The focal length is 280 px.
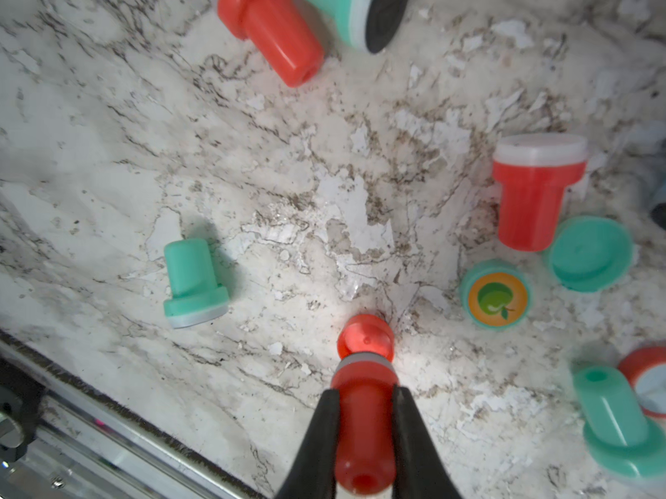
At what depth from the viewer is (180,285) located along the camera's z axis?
0.13m

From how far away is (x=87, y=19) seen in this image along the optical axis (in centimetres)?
12.9

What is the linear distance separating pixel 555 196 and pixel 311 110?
92 millimetres

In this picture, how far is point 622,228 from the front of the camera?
0.290 feet

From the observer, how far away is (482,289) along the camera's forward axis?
0.351 feet

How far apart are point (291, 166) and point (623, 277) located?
0.457ft

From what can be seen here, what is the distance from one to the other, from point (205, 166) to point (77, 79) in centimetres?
6.9

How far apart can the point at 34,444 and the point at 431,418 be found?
0.28 m

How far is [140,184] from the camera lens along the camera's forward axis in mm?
145

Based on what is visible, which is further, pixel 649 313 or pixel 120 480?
pixel 120 480

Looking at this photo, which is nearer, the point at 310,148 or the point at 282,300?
the point at 310,148

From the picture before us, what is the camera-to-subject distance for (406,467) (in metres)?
0.06

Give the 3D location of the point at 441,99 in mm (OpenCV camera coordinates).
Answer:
(41, -52, 100)

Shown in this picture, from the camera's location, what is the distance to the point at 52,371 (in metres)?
0.20

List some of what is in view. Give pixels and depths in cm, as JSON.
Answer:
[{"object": "scattered stamps", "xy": [536, 195], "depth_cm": 8.2}]

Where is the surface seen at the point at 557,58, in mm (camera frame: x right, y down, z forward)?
(76, -61, 88)

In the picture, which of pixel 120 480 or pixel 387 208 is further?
pixel 120 480

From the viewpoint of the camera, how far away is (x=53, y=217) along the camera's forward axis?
0.541ft
